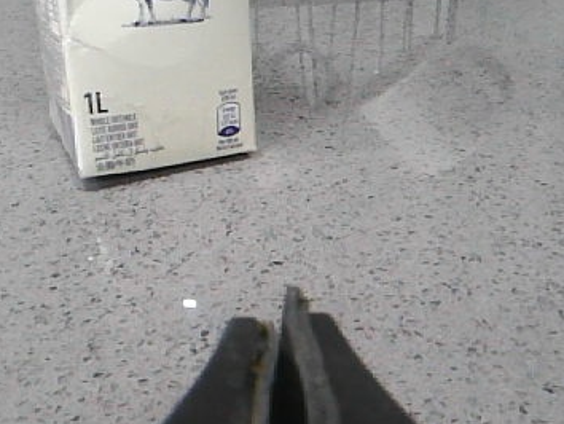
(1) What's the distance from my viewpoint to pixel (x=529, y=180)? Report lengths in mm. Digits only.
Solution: 307
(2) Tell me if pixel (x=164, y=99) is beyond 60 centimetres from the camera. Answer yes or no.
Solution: no
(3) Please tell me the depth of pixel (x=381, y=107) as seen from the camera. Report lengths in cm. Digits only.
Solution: 37.6
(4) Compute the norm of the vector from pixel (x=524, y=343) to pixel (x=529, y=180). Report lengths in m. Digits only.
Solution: 0.101
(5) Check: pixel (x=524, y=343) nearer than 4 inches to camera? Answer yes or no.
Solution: no
